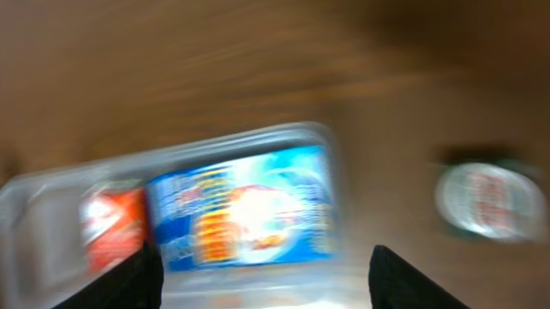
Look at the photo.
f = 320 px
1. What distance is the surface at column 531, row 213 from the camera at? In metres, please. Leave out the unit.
0.27
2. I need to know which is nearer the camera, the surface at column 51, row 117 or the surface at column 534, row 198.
surface at column 534, row 198
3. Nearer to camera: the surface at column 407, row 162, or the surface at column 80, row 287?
surface at column 407, row 162
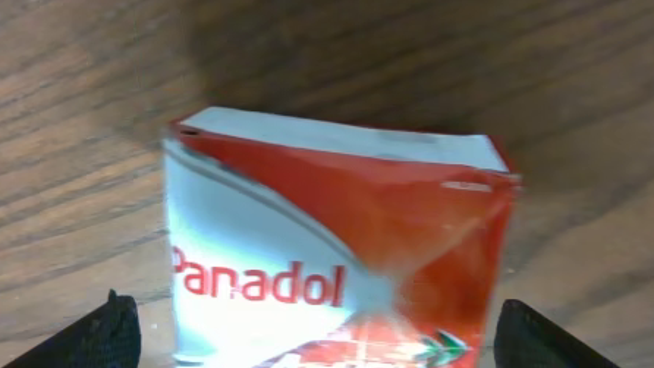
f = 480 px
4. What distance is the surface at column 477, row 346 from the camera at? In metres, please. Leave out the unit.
0.09
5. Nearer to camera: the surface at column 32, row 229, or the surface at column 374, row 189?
surface at column 374, row 189
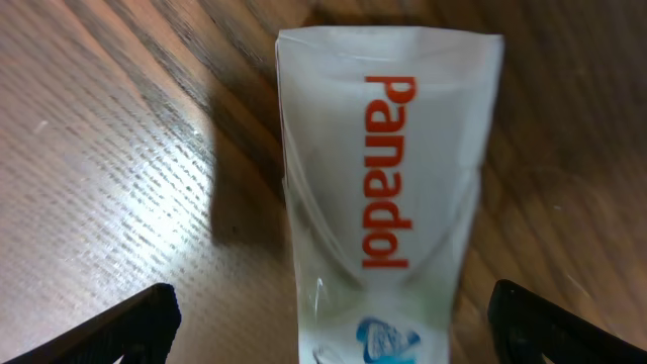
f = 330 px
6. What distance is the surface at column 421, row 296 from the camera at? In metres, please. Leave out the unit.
0.09
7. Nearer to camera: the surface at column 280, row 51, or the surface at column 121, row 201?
surface at column 280, row 51
